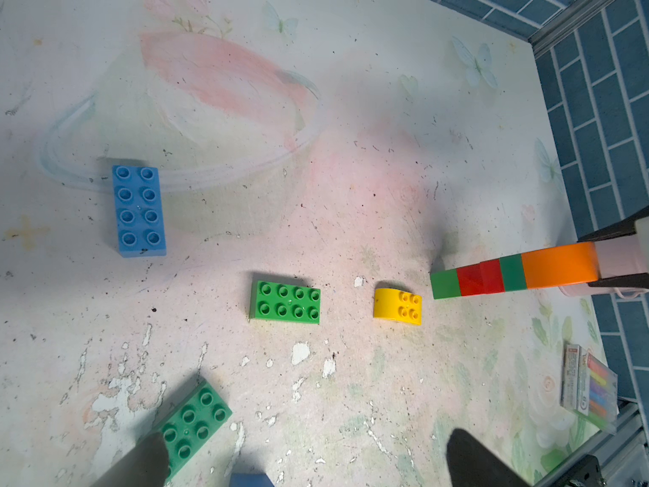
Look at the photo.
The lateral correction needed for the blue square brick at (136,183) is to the left.
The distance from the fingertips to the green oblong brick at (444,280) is 30.7 cm.
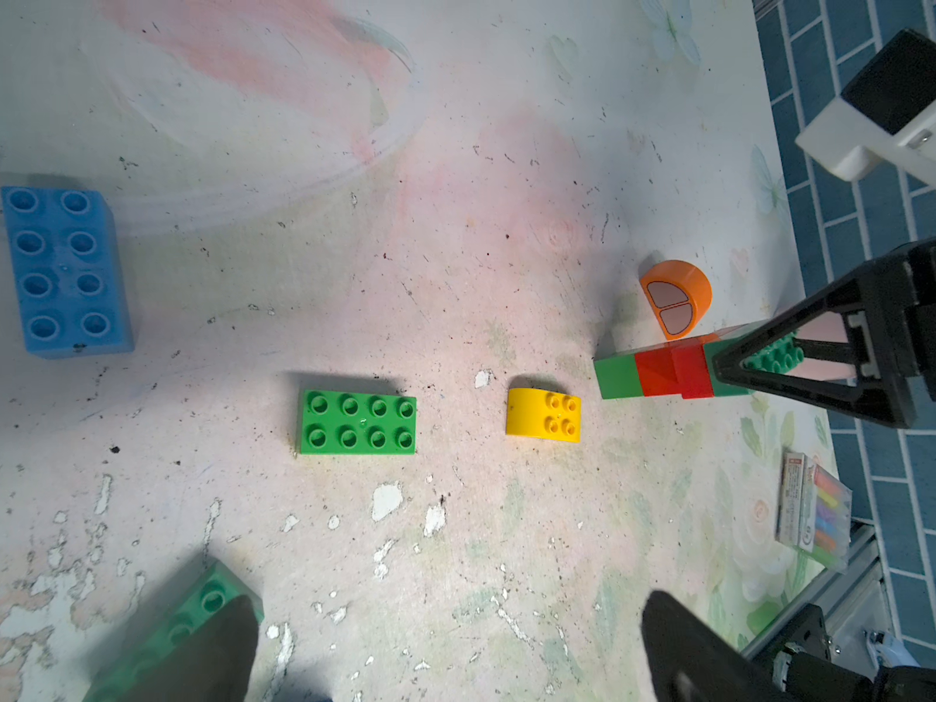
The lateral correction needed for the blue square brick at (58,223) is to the left.
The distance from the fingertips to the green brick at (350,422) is 13.1 cm.
